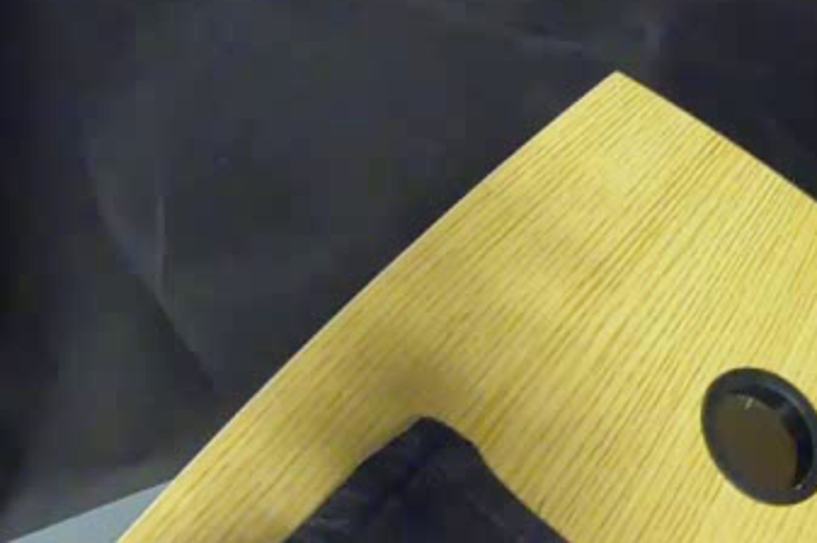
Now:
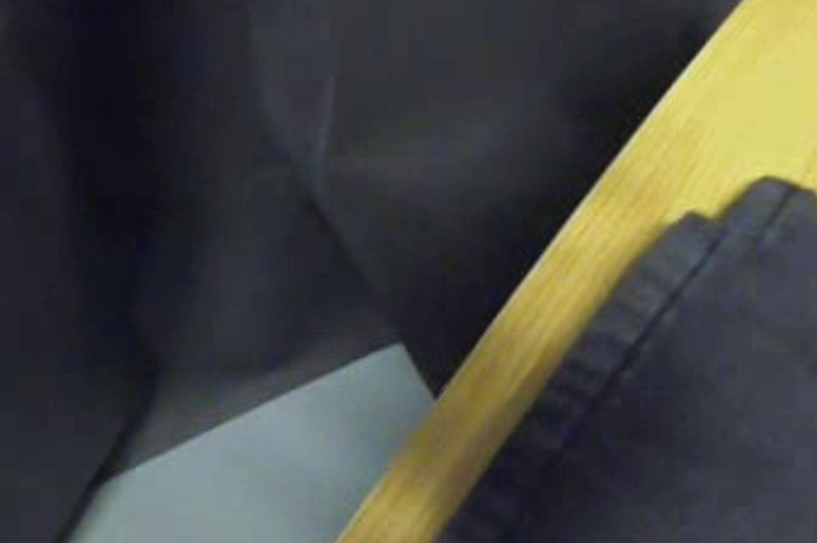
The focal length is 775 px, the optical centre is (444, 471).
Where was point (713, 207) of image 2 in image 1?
[353, 454]
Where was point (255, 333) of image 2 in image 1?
[105, 429]
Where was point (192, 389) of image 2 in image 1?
[58, 476]
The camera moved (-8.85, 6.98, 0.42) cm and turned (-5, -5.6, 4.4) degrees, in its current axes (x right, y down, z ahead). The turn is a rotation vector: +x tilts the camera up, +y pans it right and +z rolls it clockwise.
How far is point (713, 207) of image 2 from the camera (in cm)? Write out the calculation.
Same point in image 1: (353, 454)
Lens distortion: too large to triangulate
Depth by eye ≈ 22.2 cm
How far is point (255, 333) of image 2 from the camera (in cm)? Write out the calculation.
Same point in image 1: (105, 429)
Lens distortion: too large to triangulate
Depth by eye ≈ 76.9 cm
